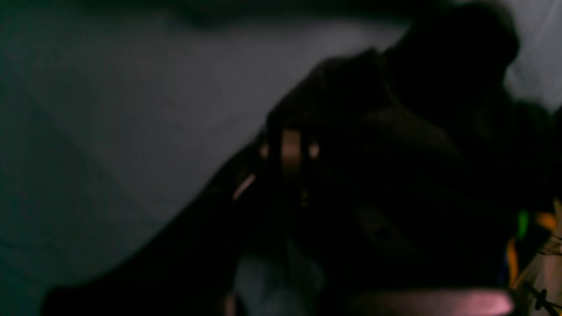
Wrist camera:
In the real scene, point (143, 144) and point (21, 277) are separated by 3.3 in, point to point.
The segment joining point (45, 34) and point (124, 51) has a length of 1.2 in.
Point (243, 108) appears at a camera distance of 5.4 in.
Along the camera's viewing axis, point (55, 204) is 4.4 in out.
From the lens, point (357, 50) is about 6.2 in away.
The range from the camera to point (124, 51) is 4.4 in.
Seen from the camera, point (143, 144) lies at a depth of 4.7 in.
